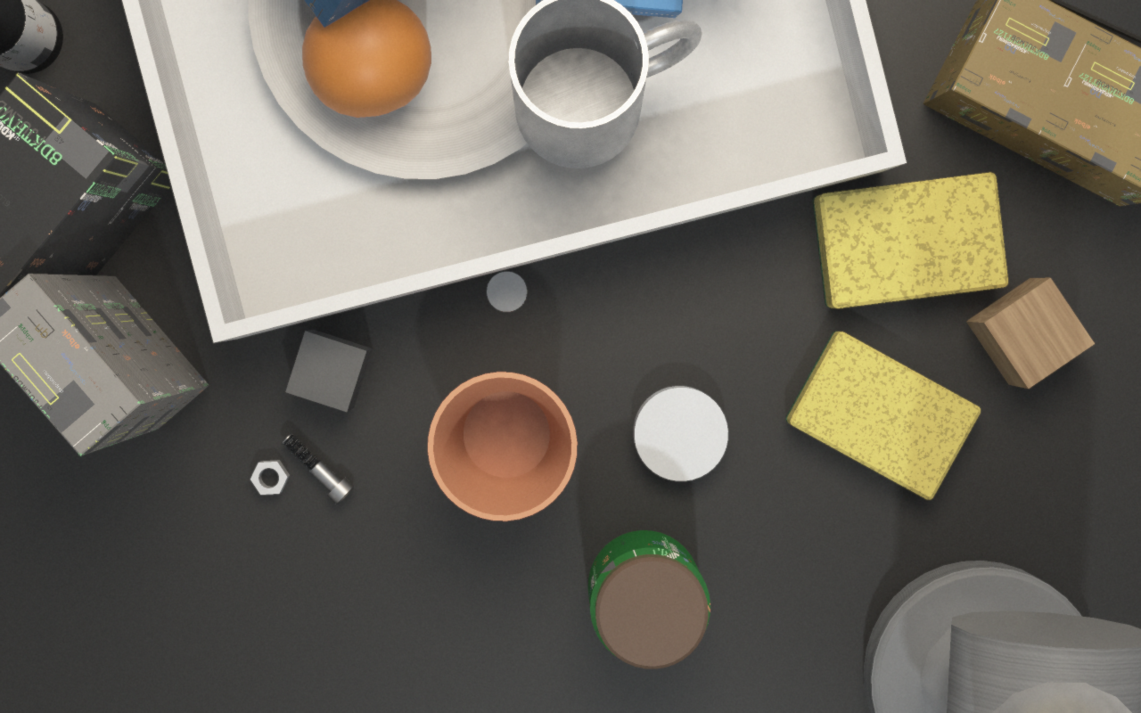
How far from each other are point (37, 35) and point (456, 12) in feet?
0.789

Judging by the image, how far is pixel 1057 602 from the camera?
106.9 centimetres

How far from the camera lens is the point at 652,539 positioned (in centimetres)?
105.5

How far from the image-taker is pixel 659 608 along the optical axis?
1003mm

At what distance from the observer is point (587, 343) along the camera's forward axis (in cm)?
109.7

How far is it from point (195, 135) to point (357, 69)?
0.426 feet

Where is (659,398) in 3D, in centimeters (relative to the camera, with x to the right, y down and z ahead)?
(5.2, 2.5, 107.9)

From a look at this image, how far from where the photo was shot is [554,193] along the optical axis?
3.577ft

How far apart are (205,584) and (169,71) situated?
1.002 ft

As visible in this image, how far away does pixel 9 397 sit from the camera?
1.095m

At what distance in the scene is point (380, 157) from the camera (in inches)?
42.23

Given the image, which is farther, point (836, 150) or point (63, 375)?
point (836, 150)

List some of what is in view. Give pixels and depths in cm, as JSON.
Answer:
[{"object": "coin", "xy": [506, 291], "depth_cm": 109.3}, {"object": "nut", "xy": [262, 485], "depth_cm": 109.0}]

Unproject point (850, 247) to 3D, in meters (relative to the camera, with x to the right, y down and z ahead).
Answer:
(0.163, -0.064, 1.063)

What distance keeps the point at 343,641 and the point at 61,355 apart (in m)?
0.282

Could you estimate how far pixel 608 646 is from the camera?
1005mm

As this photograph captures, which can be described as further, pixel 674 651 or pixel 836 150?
pixel 836 150
